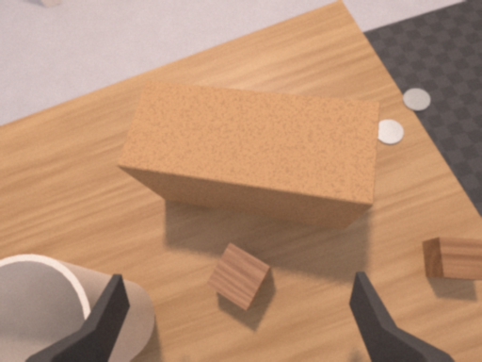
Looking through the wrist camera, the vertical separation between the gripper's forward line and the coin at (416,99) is 5.7 cm up.
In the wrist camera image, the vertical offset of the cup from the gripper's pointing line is 5.5 cm down.
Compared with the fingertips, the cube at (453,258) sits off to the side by 13.3 cm right.
